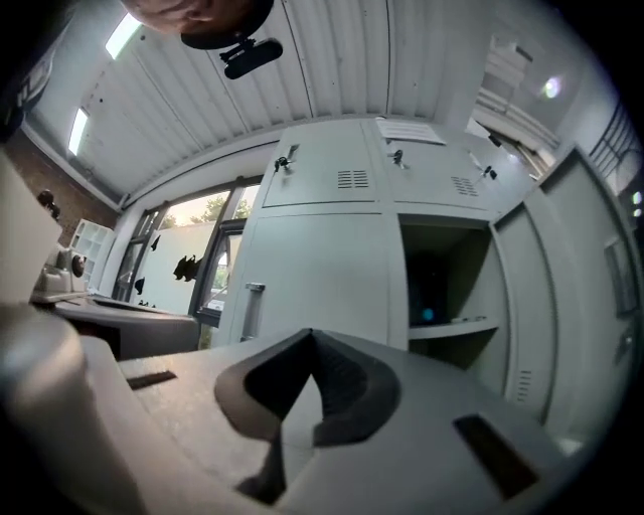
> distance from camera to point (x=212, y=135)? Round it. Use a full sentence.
The distance from the camera to point (x=212, y=135) is 129 centimeters.
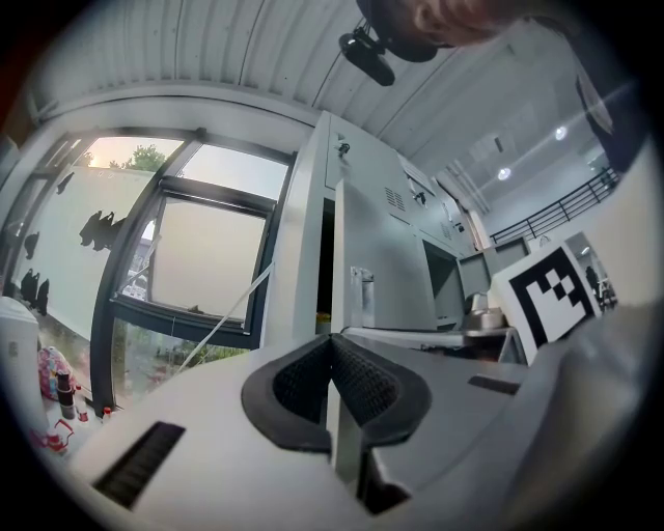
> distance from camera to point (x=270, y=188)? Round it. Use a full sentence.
The distance from the camera to point (x=270, y=188) is 115 centimeters.
